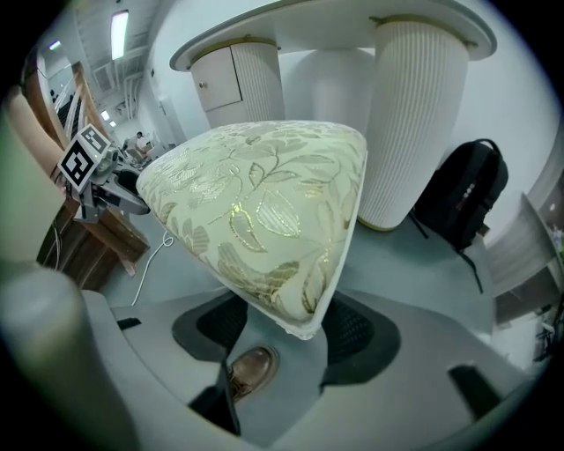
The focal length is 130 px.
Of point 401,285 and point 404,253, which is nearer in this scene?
point 401,285

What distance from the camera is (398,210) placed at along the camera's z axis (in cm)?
39.4

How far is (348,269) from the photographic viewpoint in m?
0.412

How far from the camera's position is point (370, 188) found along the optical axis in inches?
16.29

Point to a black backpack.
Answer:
[463, 202]

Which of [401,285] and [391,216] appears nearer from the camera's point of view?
[401,285]

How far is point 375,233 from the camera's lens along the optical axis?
48.2cm

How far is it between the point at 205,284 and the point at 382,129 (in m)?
0.749

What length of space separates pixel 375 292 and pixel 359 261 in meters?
0.118

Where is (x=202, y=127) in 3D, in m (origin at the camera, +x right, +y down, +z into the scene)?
(-1.105, -1.330, 1.432)

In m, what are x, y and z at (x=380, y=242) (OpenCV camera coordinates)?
(0.385, 0.075, 0.455)

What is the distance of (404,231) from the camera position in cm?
46.7

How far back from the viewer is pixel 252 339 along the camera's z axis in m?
0.306

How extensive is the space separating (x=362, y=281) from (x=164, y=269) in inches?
30.71

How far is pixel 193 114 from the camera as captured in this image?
1319mm

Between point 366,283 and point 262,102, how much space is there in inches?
30.93

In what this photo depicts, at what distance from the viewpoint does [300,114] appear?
740 mm

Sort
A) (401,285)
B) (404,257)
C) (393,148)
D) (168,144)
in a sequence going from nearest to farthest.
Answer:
(393,148) → (401,285) → (404,257) → (168,144)
